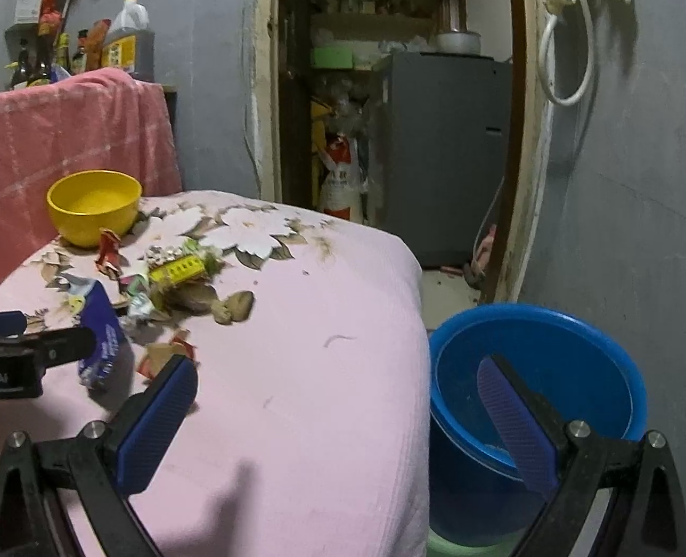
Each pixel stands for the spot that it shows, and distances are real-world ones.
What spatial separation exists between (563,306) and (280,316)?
2.854 ft

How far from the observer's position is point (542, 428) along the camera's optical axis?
0.067 meters

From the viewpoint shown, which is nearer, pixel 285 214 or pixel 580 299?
pixel 285 214

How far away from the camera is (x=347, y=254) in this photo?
35.2cm

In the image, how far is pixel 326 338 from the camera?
0.245 meters

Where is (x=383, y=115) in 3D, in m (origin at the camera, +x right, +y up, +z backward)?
(0.161, 0.623, -1.142)

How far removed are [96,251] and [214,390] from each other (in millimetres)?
281

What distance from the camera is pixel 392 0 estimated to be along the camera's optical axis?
145.0 centimetres

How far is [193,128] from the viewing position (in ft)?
2.302

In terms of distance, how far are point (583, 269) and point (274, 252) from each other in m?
0.797

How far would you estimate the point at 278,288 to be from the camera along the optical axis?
11.73 inches

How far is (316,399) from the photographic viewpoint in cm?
19.5

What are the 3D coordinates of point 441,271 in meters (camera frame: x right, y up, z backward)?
(0.415, 0.026, -1.333)

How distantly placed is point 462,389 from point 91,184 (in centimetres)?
62.8

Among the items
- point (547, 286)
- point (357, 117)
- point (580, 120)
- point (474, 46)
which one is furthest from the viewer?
point (357, 117)

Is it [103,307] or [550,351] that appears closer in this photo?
[103,307]

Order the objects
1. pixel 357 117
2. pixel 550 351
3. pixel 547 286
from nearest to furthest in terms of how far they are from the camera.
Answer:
pixel 550 351 → pixel 547 286 → pixel 357 117

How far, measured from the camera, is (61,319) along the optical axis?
21.1 centimetres

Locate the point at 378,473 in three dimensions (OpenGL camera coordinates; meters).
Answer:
(0.021, -0.110, -0.161)

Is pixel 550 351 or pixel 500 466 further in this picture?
pixel 550 351

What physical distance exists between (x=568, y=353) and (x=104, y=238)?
593mm

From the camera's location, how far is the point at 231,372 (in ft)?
0.678

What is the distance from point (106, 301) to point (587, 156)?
3.251ft
